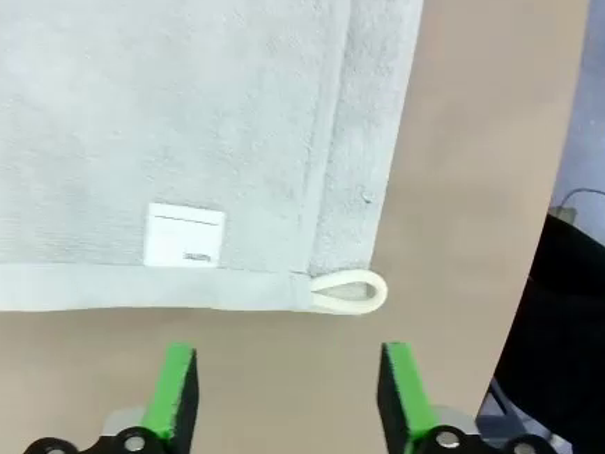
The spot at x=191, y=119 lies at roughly 0.201m from the camera.
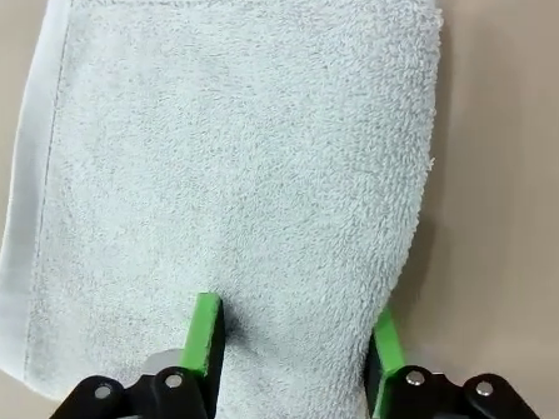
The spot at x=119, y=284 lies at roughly 0.165m from the camera.
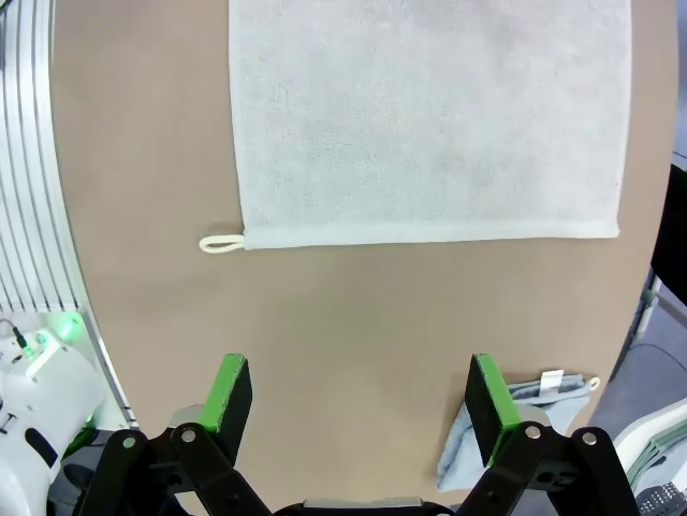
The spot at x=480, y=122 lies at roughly 0.279m from the camera.
